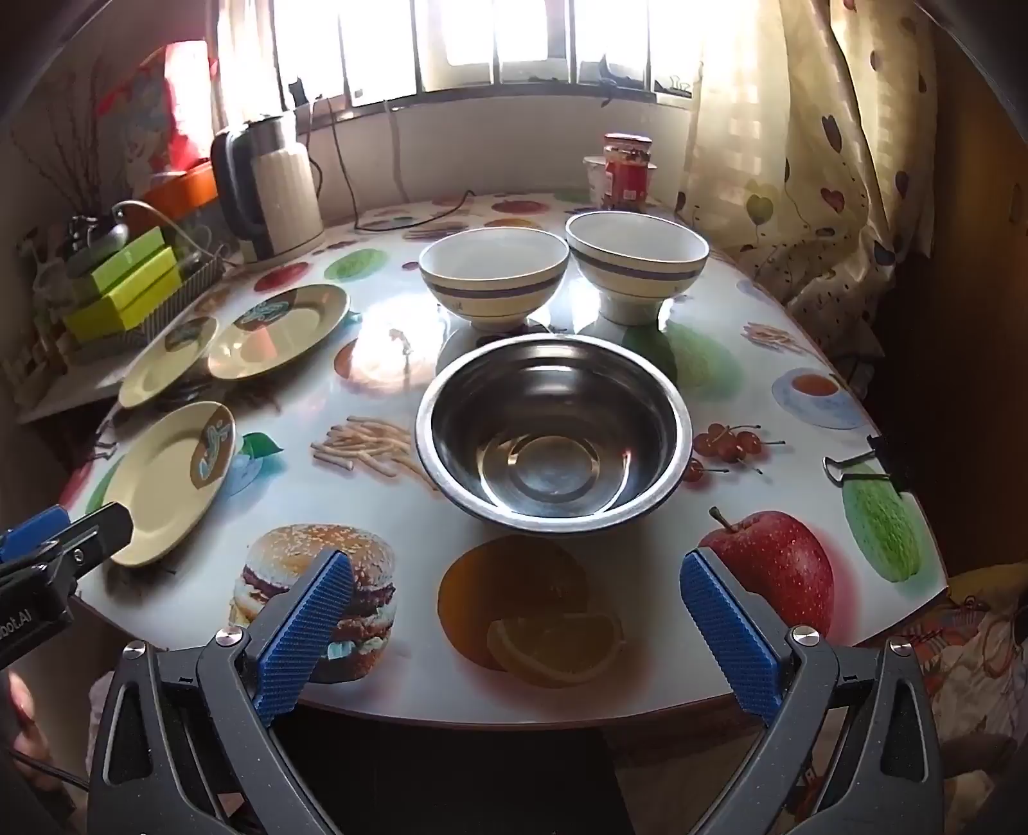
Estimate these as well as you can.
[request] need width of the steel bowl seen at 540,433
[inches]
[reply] around 5.0 in
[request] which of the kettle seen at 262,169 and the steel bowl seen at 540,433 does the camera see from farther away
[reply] the kettle
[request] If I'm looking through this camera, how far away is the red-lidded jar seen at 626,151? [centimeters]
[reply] around 40.0 cm
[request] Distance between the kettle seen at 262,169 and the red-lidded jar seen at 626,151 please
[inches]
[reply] around 19.6 in
